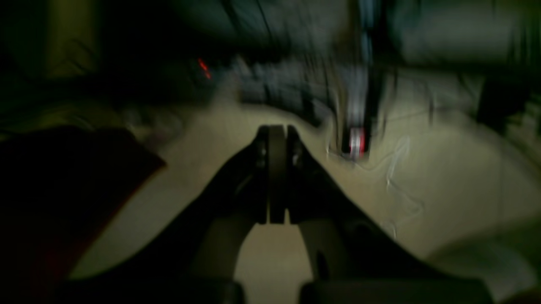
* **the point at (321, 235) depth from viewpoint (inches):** 3.0
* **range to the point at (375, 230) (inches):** 2.5
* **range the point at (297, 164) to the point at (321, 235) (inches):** 1.1
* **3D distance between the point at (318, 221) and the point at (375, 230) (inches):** 0.8
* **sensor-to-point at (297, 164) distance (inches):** 3.6
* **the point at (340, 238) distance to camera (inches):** 2.4
